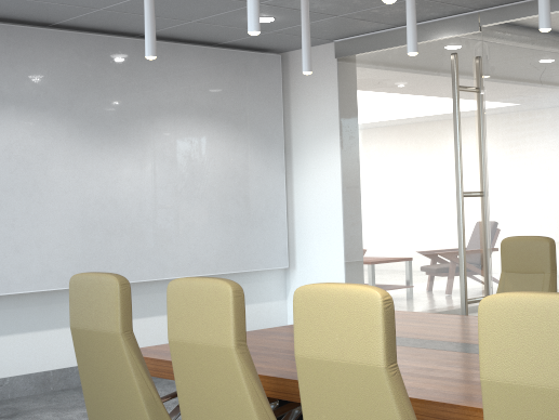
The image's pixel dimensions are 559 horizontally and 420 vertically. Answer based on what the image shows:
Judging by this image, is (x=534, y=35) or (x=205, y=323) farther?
(x=534, y=35)

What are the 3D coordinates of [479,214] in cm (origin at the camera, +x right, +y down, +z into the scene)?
(194, 5, 920)

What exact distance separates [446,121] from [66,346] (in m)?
4.32

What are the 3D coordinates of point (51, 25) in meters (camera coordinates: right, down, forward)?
(-2.19, -1.77, 9.31)

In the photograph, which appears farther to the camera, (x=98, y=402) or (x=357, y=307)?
(x=98, y=402)

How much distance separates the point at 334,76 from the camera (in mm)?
10675

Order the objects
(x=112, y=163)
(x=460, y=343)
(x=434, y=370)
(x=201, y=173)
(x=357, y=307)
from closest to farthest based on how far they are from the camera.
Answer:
(x=357, y=307) < (x=434, y=370) < (x=460, y=343) < (x=112, y=163) < (x=201, y=173)

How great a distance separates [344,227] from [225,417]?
6.83 m

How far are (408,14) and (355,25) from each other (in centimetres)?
367

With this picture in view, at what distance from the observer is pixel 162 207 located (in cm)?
1001

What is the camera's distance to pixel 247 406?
3.72 metres

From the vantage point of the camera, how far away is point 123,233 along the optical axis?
31.8 feet

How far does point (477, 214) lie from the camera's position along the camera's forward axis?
922 centimetres

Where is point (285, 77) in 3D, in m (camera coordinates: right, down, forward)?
(0.08, -1.56, 11.29)

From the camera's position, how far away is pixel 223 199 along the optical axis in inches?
415

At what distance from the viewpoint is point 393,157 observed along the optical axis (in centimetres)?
1002

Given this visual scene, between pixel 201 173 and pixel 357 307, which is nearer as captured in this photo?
pixel 357 307

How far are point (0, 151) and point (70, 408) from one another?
239 cm

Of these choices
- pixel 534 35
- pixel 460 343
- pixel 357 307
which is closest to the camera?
pixel 357 307

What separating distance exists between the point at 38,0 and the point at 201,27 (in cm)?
188

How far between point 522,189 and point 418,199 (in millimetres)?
1272

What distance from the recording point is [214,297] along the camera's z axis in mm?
3758

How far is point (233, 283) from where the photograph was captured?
373 centimetres
